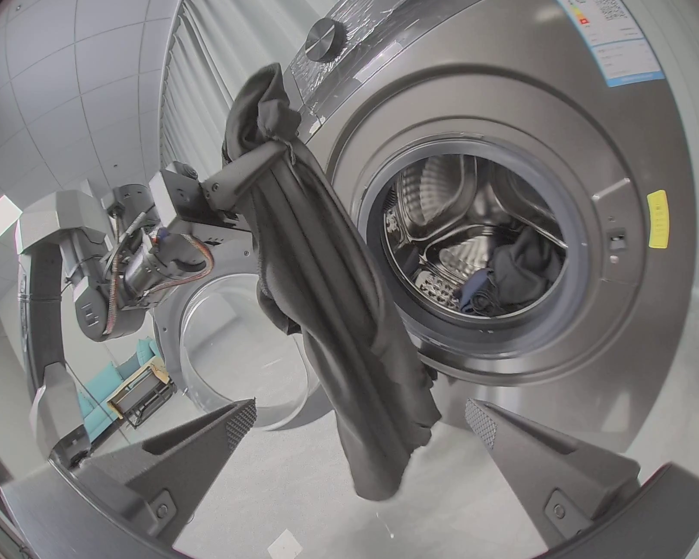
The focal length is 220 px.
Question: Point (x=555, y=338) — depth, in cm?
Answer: 22.0

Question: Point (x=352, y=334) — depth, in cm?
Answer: 18.0

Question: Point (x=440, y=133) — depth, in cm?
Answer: 20.4

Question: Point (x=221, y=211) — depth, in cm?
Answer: 16.4

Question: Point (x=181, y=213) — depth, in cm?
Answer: 12.8

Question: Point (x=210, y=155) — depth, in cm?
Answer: 149.1

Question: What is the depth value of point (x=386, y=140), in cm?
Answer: 24.9

